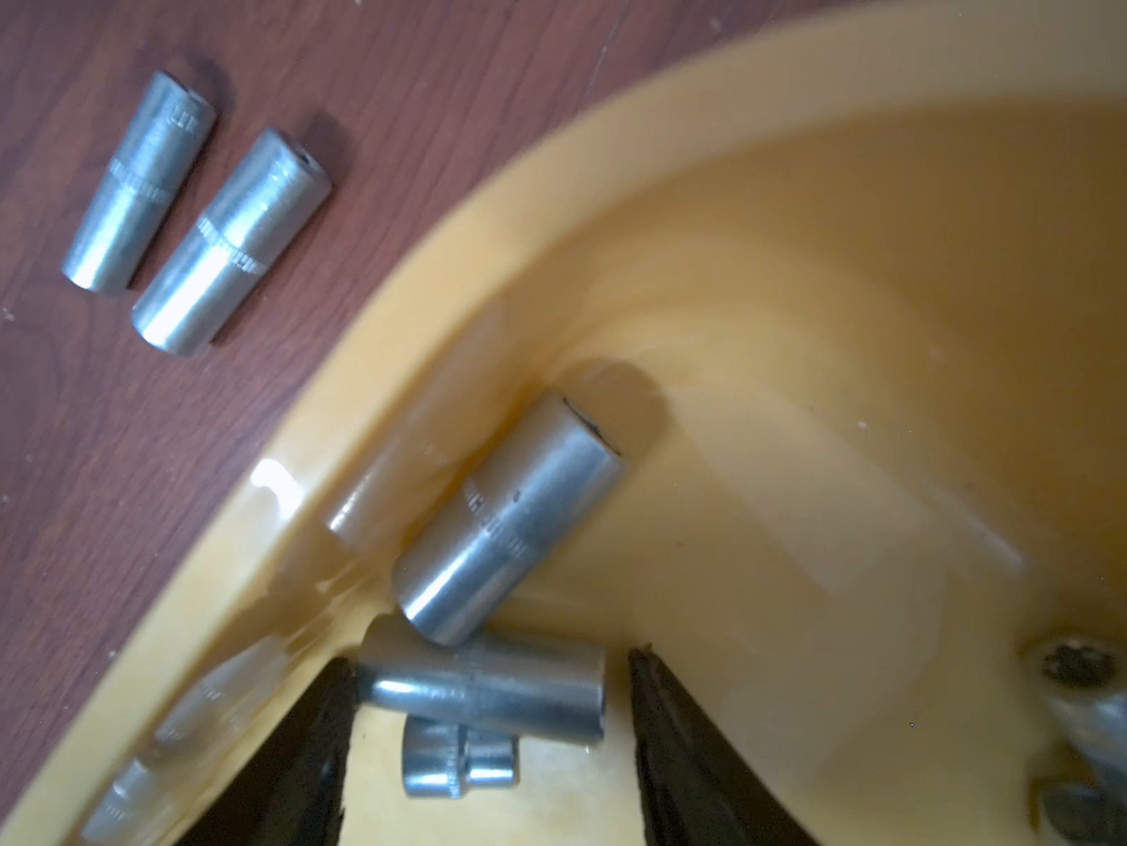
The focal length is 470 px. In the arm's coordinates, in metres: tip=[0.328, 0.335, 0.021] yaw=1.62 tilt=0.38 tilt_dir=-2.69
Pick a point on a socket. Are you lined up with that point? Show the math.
Socket: pixel (480, 696)
Spot straight below the gripper: (505, 688)
Gap right in the picture ≈ -0.004 m
Gap up in the picture ≈ 0.003 m
Picture right, in the arm's axes = (cos(yaw), sin(yaw)) = (cos(1.62), sin(1.62)) = (-0.049, 0.999)
Picture up, in the arm's axes = (-sin(yaw), cos(yaw)) = (-0.999, -0.049)
Move = gap right × picture right + gap up × picture up = -0.004 × (-0.049, 0.999) + 0.003 × (-0.999, -0.049) = (-0.003, -0.004) m
New position = tip + move = (0.328, 0.335) + (-0.003, -0.004) = (0.325, 0.331) m
Distance to move = √((-0.003)² + (-0.004)²) = 0.005 m
Lined up (within 0.02 m)? 0.005 < 0.02, so yes
